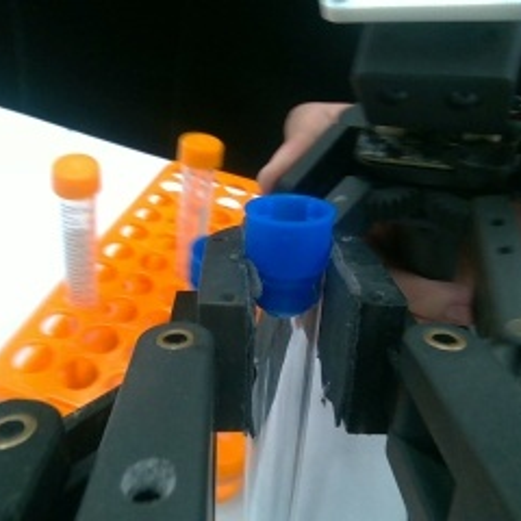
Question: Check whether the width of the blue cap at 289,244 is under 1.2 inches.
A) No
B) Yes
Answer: B

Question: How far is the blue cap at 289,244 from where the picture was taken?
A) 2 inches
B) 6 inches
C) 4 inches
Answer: C

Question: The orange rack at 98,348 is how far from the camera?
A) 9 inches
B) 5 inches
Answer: A

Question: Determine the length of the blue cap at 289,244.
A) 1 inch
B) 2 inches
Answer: A

